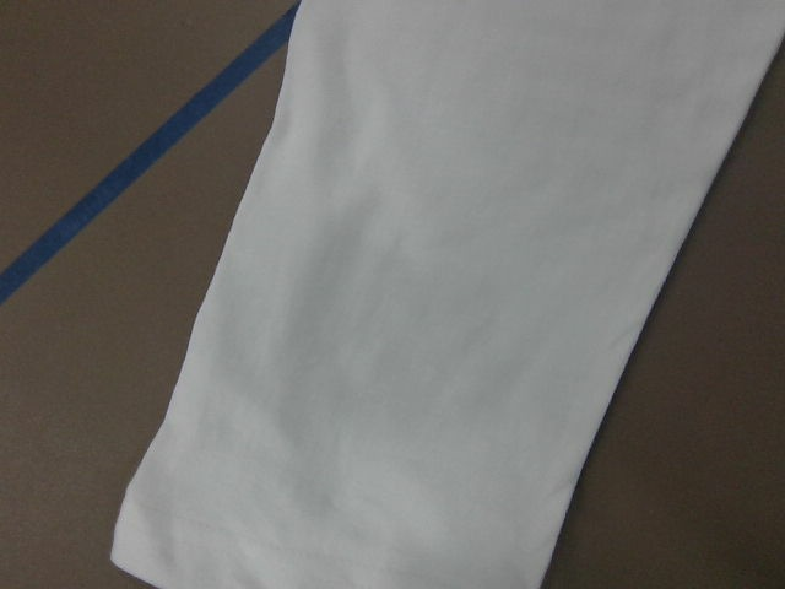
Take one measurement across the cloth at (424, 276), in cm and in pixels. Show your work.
Real size ≈ 14.2 cm
Edge pixels: (238, 210), (629, 350)
Size in the image = sqrt((629 - 238)^2 + (350 - 210)^2) = 415 px
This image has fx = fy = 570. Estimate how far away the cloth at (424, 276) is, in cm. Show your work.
Distance from the camera = focal length * real size / size in the image = 570 * 14.2 / 415 = 19.5 cm
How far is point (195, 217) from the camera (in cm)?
20.8
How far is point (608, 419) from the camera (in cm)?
17.8
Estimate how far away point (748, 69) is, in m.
0.196
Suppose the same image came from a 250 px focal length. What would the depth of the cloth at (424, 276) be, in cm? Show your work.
Distance from the camera = focal length * real size / size in the image = 250 * 14.2 / 415 = 8.6 cm
